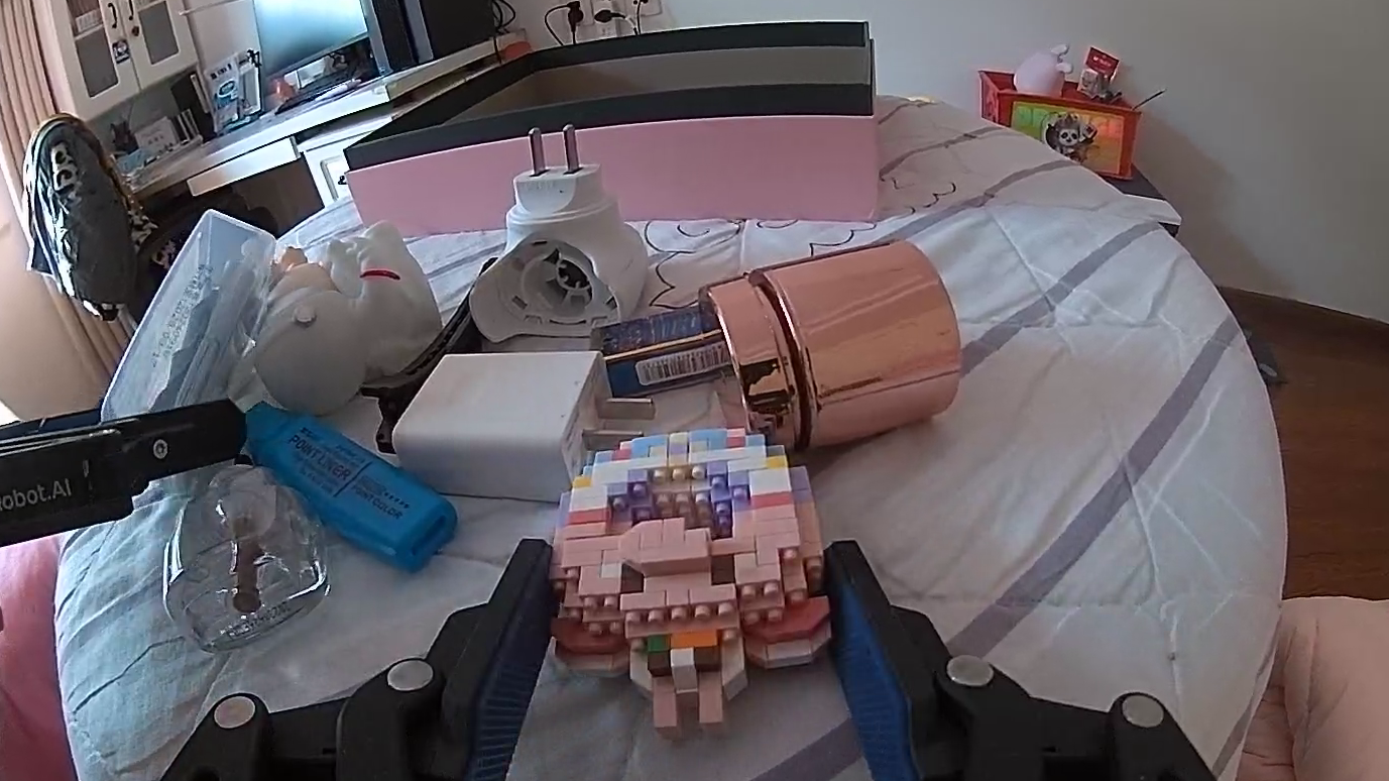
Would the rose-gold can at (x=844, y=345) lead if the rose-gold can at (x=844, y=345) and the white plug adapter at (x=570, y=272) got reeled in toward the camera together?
yes
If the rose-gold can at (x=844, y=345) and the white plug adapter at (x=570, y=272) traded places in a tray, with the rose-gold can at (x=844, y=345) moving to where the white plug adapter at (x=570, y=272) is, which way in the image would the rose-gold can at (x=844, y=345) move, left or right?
left
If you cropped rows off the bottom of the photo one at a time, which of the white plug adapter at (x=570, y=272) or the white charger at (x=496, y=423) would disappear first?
the white charger
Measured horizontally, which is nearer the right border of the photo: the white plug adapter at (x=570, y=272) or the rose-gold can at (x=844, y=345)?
the rose-gold can
